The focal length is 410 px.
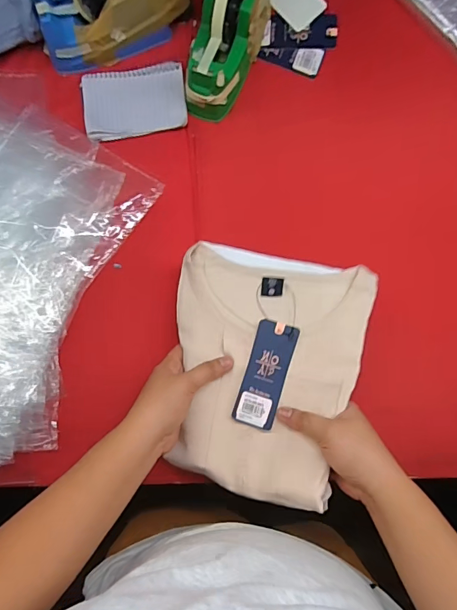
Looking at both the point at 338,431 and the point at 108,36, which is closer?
the point at 338,431

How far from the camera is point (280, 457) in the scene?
0.434 m

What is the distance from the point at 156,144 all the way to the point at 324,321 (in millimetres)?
326

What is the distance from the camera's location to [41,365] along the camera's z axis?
49.8 centimetres

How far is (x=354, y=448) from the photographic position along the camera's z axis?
394mm

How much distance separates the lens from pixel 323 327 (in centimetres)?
46.1

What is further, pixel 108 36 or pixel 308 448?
pixel 108 36

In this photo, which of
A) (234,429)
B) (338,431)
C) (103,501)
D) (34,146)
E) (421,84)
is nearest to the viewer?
(103,501)

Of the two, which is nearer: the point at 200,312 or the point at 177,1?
the point at 200,312

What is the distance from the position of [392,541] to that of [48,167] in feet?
1.926

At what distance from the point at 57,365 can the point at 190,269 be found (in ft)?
0.732

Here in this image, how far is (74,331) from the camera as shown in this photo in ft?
1.692

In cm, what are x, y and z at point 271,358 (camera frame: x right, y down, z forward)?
(4.8, 6.4, 46.4)

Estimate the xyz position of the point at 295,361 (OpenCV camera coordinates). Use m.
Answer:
(0.075, 0.066, 0.457)

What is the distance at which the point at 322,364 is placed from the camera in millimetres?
451

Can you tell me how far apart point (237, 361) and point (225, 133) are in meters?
0.312

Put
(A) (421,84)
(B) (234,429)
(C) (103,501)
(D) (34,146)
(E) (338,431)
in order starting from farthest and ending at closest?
(A) (421,84)
(D) (34,146)
(B) (234,429)
(E) (338,431)
(C) (103,501)

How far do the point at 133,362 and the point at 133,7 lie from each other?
435mm

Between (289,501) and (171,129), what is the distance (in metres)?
0.488

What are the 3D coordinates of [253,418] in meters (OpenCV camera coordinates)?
(0.028, 0.131, 0.454)

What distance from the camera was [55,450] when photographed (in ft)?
1.668

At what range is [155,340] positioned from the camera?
0.540 m

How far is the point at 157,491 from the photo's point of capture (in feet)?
2.245
